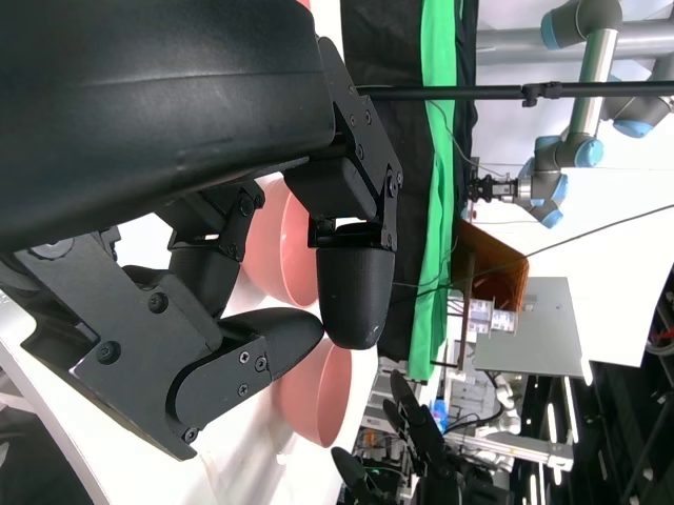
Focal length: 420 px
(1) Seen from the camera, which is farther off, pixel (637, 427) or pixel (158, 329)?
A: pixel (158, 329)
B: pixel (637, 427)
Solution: B
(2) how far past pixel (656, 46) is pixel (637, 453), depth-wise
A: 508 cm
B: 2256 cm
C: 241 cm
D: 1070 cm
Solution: C
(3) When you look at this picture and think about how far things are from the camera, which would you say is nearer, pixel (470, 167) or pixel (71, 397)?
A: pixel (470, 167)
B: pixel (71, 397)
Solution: B
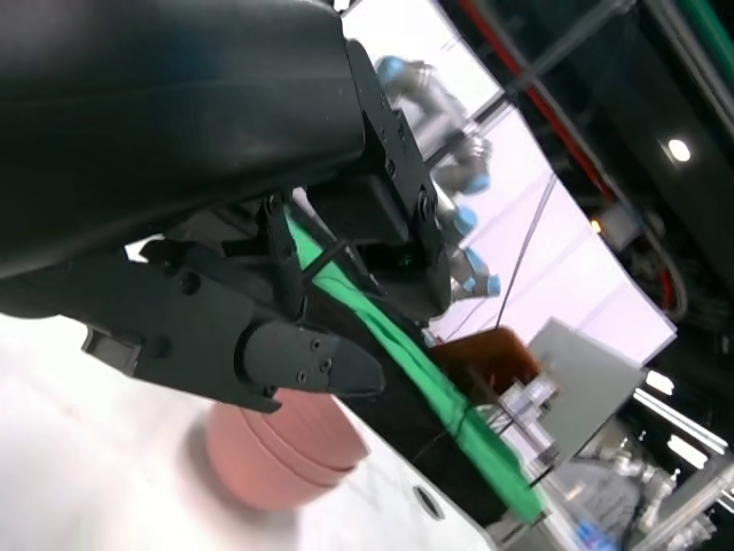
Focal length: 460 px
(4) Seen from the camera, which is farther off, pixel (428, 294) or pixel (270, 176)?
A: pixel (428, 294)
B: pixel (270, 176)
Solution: A
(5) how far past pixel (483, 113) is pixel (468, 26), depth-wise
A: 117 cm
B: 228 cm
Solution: B
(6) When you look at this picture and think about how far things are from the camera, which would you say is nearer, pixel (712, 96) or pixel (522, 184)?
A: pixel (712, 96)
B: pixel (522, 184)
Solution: B
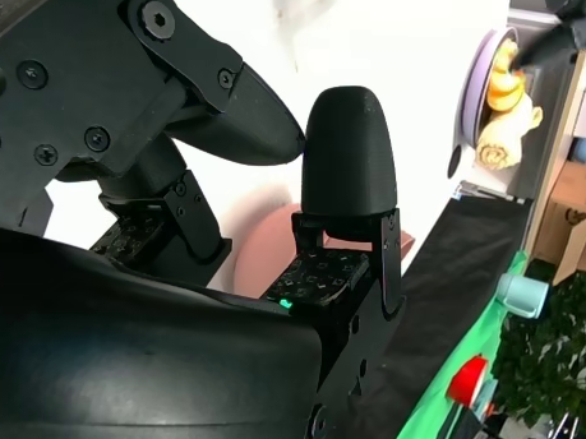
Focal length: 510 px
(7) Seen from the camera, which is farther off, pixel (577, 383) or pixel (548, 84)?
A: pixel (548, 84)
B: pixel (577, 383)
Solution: B
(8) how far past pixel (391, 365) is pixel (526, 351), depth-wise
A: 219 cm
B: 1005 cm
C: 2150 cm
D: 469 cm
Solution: A
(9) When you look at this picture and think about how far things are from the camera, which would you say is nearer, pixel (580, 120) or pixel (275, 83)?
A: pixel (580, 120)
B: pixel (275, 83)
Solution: B
